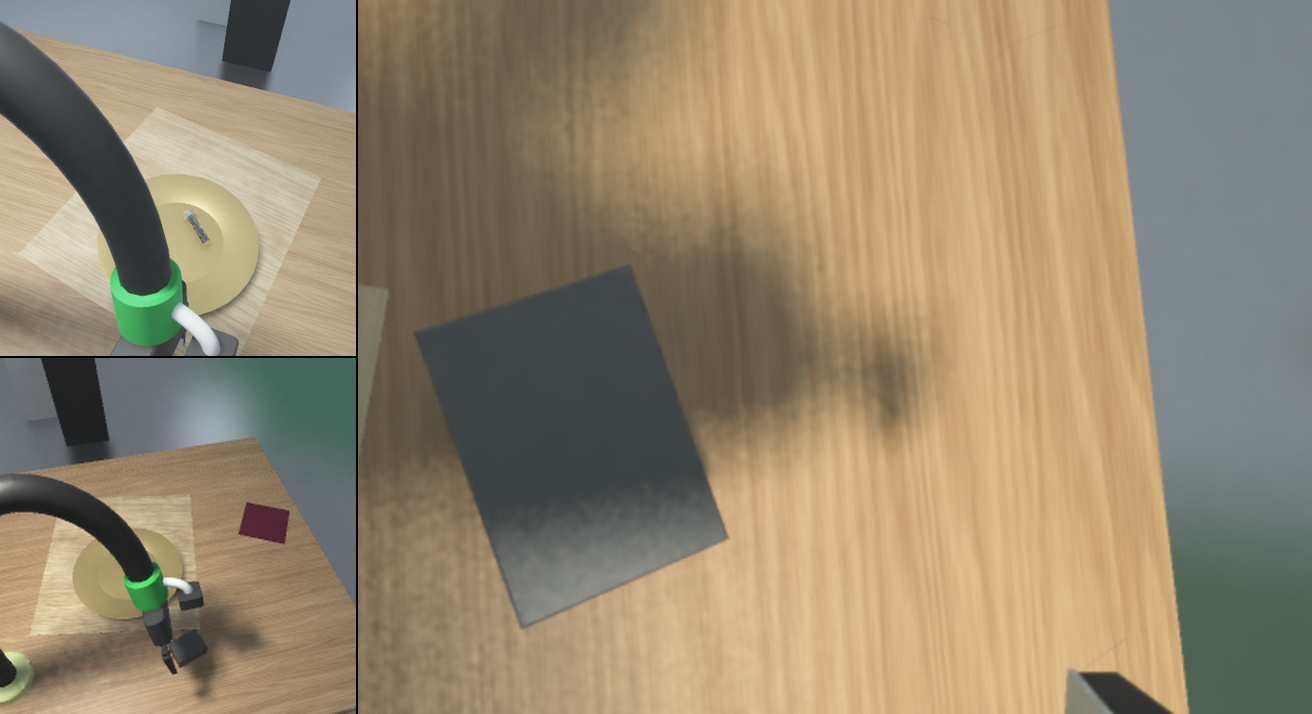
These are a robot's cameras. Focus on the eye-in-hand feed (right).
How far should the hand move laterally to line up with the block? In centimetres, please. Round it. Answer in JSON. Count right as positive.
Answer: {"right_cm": -2}
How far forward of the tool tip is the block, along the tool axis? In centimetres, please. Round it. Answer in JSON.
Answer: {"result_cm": 4}
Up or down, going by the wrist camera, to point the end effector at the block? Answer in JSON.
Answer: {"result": "up"}
